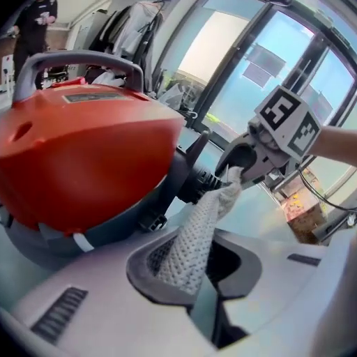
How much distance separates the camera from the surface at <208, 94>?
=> 44.4 in.
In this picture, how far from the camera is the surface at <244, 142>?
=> 6.7 in.
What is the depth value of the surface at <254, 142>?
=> 6.0 in.
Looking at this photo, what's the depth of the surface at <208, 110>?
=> 49.8 in.
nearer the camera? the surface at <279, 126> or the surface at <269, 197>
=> The surface at <279, 126>.
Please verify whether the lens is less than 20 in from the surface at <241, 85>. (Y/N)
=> N.
